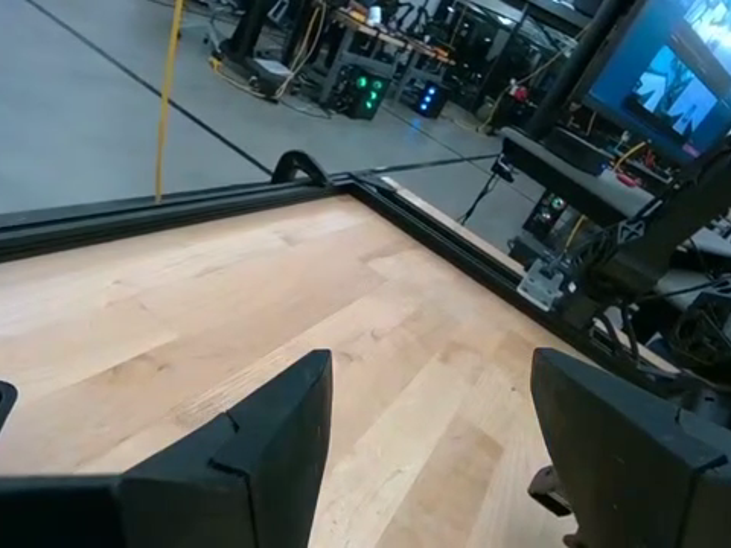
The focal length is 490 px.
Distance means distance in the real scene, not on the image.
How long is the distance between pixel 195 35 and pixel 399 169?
2.38 m

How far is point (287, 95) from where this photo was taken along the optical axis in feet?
14.32

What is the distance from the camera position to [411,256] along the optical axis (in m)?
0.64

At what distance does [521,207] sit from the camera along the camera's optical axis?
4308 mm

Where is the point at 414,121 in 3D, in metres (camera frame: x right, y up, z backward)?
(0.567, 1.736, -5.602)

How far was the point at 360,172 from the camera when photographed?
75.8 cm

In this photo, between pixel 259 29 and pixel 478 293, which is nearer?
pixel 478 293

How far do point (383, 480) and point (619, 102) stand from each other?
947 mm

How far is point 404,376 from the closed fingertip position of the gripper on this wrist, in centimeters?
32.0

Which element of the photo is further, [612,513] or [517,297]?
[517,297]

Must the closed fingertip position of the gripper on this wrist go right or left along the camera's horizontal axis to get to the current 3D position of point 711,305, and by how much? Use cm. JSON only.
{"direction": "right", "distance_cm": 24.3}

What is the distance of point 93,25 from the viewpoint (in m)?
3.57

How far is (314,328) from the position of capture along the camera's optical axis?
16.69 inches

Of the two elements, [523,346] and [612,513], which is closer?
[612,513]

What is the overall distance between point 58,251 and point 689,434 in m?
0.40

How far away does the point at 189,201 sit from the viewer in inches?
18.61

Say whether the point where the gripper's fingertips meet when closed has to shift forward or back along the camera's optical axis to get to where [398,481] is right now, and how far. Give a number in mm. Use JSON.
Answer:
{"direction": "forward", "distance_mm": 216}

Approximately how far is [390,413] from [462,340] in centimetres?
16.6

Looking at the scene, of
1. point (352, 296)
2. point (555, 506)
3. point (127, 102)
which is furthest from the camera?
point (127, 102)

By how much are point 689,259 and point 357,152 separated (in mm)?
3237

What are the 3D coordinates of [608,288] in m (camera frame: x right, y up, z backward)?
(0.311, -0.019, -0.617)

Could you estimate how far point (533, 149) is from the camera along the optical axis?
1.07m

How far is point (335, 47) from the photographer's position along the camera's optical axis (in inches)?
172.71

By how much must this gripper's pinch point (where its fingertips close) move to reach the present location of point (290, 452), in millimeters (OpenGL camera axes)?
(-26, -7, 35)

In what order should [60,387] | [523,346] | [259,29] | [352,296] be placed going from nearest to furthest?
[60,387], [352,296], [523,346], [259,29]

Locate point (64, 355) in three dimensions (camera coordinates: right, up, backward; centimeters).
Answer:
(-17.7, -4.8, -29.5)

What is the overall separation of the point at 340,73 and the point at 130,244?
438.2 centimetres
